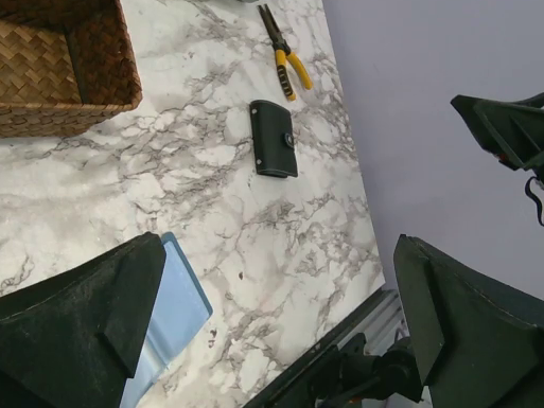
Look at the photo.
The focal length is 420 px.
How far back from the lens is the surface at (x=274, y=277)?
[A] 57.0 cm
[B] 33.4 cm

A

Depth to the surface at (x=221, y=113), please.
[A] 87.9 cm
[B] 53.9 cm

B

Distance of the surface at (x=67, y=165) relative to the surface at (x=120, y=66)?
[A] 16.0 cm
[B] 5.8 cm
[C] 26.7 cm
[D] 9.6 cm

D

So how far away from us is the surface at (x=491, y=164) in this picture?
[A] 40.5 cm
[B] 76.8 cm

B

